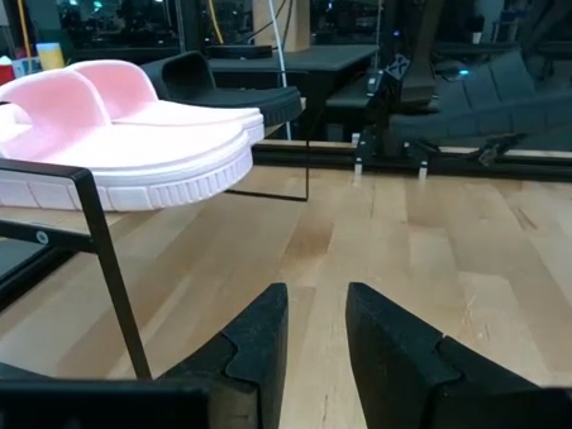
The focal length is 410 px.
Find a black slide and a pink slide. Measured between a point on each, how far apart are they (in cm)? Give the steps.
Black slide: at (181, 76), depth ≈ 42.3 cm
Pink slide: at (162, 166), depth ≈ 21.5 cm
Offset across the image ≈ 13.3 cm
Depth offset = 42.3 - 21.5 = 20.8 cm
Total distance = √(offset across the image² + depth offset²) = √(13.3² + 20.8²) = 24.7 cm
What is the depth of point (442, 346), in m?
0.070
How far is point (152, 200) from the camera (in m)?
0.222
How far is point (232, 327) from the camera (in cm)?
7.7
